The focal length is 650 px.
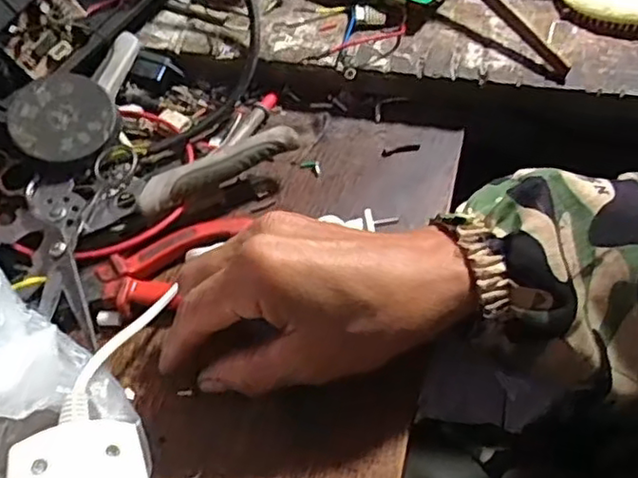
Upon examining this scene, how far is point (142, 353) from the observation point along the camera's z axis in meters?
0.353

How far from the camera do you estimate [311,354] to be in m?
0.290

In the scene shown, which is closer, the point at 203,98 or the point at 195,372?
the point at 195,372

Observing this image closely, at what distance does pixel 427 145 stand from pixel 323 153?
70 millimetres

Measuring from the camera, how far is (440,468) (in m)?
0.578

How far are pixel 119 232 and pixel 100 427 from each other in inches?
5.25

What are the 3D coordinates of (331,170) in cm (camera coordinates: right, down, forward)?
(0.9, -4.4, 42.1)

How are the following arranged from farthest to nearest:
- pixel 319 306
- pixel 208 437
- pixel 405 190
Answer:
pixel 405 190, pixel 208 437, pixel 319 306

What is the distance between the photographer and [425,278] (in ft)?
0.955

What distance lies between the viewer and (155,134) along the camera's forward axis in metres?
0.449

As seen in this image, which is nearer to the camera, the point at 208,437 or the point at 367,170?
the point at 208,437

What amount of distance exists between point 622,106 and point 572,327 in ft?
0.612

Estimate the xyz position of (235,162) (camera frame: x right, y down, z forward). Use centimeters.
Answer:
(-4.8, -4.5, 38.6)

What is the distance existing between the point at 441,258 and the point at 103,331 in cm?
18.7

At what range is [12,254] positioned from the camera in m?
0.376

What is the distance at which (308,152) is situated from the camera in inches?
16.94

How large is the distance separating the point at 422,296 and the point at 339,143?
0.579ft

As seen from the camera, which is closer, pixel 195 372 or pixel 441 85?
pixel 195 372

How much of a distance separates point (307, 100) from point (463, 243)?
208mm

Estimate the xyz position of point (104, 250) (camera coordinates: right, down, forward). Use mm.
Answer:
(-116, 6, 366)

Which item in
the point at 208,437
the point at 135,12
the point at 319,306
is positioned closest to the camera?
the point at 319,306

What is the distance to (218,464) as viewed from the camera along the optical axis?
1.032 ft

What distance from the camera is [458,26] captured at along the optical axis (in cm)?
44.9
